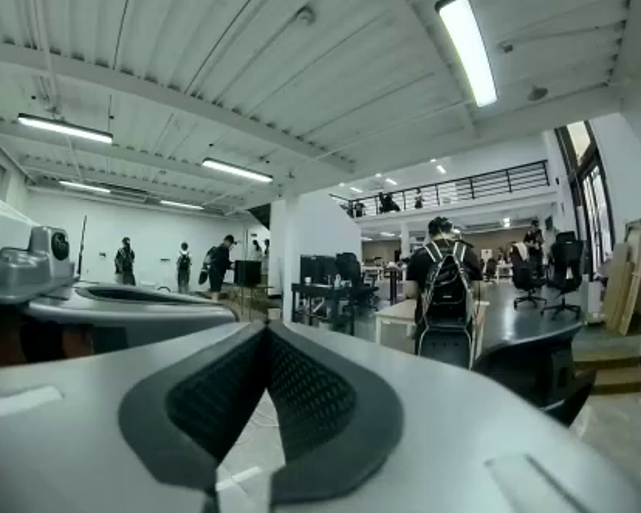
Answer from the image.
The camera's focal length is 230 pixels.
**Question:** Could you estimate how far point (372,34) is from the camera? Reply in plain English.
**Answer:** Roughly 1.30 m.

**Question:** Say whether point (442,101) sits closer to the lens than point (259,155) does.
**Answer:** yes

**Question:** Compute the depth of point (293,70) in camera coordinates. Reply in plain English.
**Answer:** Roughly 1.65 m.

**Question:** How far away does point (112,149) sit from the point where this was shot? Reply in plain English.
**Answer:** It's 2.57 m away.

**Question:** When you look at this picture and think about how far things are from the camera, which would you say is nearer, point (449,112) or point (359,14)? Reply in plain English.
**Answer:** Point (359,14).

